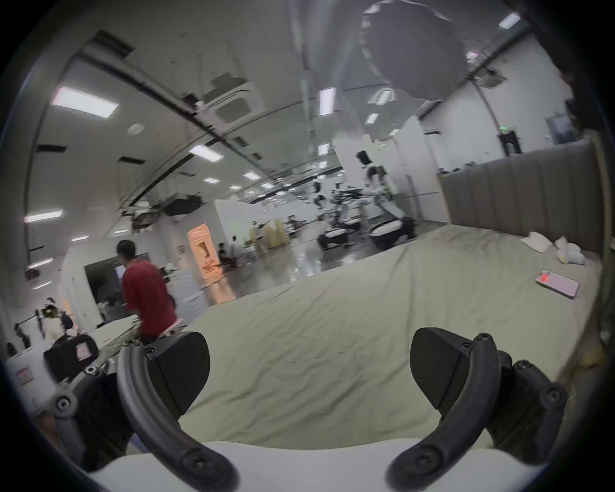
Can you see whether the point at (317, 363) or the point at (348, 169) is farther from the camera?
point at (348, 169)
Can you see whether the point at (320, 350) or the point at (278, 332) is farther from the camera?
point at (278, 332)
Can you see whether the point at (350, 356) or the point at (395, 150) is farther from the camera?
point at (395, 150)
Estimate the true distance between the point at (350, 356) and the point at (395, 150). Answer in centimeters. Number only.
374.6
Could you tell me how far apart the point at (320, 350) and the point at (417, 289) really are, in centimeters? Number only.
36.4
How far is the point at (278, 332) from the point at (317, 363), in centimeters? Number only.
27.6
